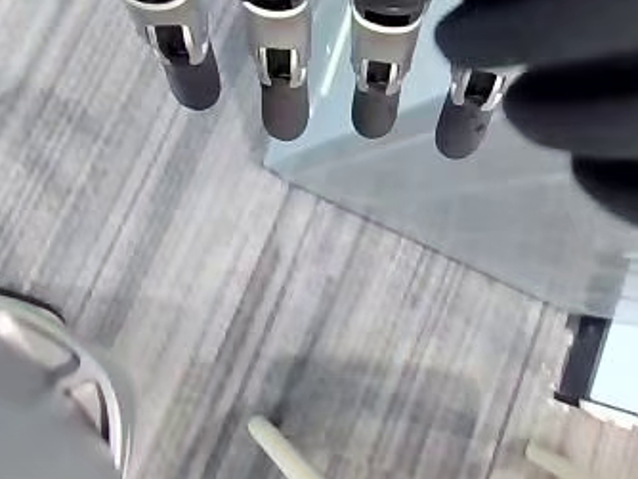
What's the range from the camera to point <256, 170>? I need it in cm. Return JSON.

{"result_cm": 58.9}

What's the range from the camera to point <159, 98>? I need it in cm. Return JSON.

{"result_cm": 55.7}

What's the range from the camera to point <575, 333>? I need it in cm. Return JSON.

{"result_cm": 72.6}

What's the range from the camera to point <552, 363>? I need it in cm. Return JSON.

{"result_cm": 71.4}

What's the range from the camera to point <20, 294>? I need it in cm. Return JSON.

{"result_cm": 53.5}

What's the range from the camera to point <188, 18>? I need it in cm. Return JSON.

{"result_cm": 13.3}

